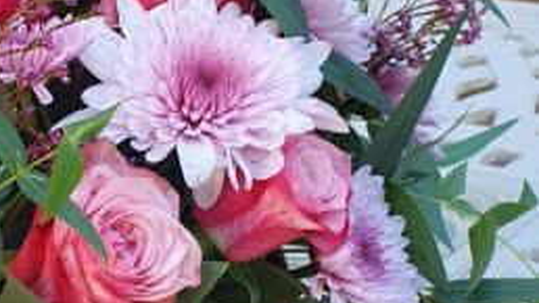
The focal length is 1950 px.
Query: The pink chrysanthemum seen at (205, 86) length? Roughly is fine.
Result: Around 8cm.
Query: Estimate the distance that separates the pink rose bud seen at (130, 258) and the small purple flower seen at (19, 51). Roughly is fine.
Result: Around 8cm.
